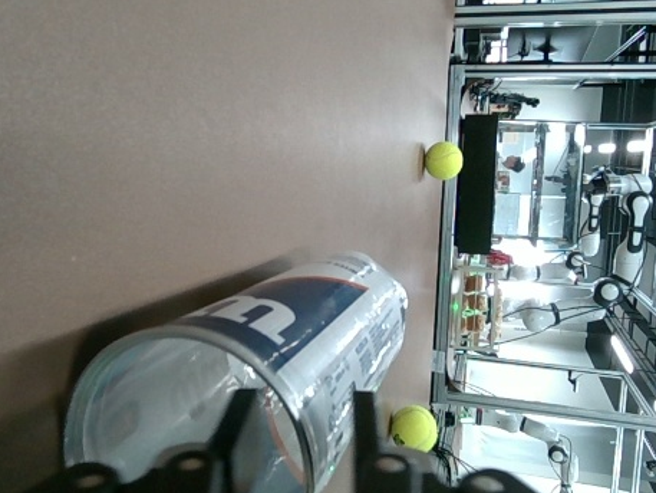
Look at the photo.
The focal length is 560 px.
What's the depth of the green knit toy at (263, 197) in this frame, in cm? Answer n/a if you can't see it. n/a
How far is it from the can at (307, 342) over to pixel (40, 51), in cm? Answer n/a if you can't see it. 11.3 cm
